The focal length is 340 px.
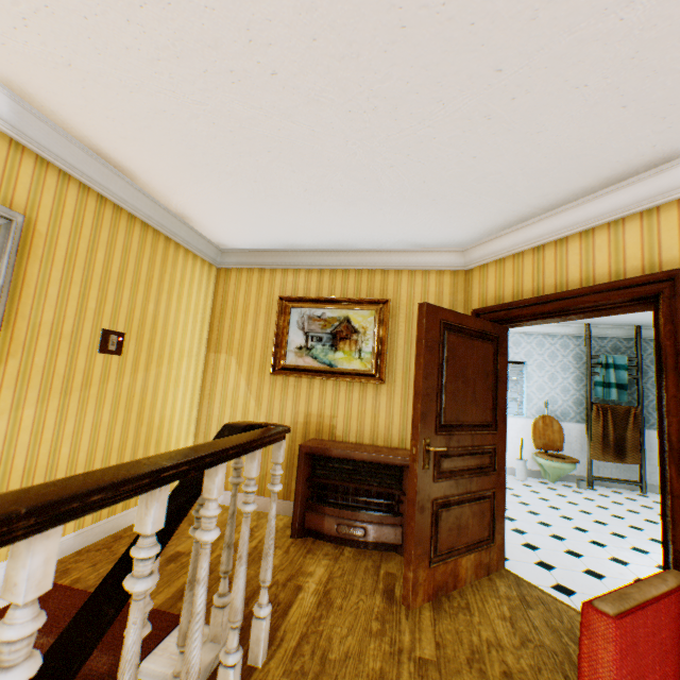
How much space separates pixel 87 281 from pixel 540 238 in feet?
12.9

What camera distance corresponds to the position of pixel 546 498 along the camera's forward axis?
5.48 meters

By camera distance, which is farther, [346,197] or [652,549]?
[652,549]

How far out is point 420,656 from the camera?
78.9 inches

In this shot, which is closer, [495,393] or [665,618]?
[665,618]

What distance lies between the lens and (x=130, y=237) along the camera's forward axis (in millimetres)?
3193

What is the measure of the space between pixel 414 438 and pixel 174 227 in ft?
10.7

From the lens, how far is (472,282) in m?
3.81

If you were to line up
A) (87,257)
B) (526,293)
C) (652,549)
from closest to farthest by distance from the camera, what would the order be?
(87,257) → (526,293) → (652,549)

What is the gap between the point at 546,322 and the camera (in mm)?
3078

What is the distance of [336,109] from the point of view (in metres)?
2.08

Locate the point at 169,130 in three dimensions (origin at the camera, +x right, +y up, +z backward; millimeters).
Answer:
(-1193, 1468, -2379)

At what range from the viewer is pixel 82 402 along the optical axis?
2.81 m

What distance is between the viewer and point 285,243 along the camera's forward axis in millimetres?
4191

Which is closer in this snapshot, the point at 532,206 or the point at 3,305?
the point at 3,305

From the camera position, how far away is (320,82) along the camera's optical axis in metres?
1.90

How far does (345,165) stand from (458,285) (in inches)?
78.5

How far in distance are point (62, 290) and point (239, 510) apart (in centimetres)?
289

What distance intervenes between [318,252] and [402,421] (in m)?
2.25

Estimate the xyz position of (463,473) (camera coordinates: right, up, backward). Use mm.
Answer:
(1047, -1128, -2875)

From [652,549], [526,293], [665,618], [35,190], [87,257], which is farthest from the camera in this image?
[652,549]

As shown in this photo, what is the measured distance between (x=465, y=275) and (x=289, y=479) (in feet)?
10.3

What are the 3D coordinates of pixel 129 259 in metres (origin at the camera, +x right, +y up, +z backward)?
(-1.98, 0.75, -3.19)
